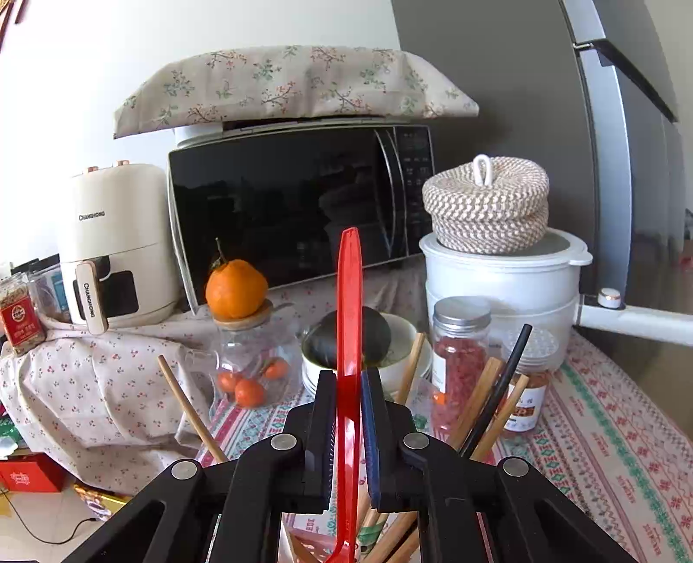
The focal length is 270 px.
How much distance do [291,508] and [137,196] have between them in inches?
22.07

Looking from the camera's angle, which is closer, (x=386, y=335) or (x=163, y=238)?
(x=386, y=335)

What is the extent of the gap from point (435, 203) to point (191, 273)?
1.173ft

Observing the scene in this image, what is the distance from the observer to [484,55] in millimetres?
514

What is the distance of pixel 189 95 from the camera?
33.9 cm

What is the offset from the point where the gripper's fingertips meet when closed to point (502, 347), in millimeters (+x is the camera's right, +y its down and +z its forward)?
(150, 19, 153)

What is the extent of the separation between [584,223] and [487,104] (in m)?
0.337

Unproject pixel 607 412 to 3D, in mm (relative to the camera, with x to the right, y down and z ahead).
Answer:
(326, 152, 279)

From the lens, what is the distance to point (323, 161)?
0.479 meters

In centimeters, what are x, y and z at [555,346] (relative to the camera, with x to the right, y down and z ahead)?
(19.8, 5.3, 25.5)

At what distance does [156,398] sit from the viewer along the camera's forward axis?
45.5 centimetres

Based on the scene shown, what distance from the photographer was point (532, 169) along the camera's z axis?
12.82 inches

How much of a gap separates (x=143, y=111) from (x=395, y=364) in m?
0.454

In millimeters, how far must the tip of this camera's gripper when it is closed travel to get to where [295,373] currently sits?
345

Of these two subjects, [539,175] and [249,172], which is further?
[249,172]

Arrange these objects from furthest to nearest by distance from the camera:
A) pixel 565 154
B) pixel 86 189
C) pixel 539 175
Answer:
1. pixel 565 154
2. pixel 86 189
3. pixel 539 175

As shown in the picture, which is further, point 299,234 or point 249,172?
point 299,234

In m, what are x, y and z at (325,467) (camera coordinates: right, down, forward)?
(-0.006, 0.044, 0.071)

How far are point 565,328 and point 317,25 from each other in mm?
965

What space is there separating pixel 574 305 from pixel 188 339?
0.581 metres

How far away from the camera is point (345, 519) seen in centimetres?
11.1

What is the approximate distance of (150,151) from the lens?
672mm

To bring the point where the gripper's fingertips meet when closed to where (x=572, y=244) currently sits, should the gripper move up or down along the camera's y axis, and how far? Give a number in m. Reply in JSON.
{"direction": "up", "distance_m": 0.098}

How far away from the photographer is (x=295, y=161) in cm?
46.1

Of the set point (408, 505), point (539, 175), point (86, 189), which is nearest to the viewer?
point (408, 505)

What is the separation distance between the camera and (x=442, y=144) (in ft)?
2.408

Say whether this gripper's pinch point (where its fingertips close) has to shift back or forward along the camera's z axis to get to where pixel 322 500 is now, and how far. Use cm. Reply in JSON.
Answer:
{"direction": "back", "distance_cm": 6.6}
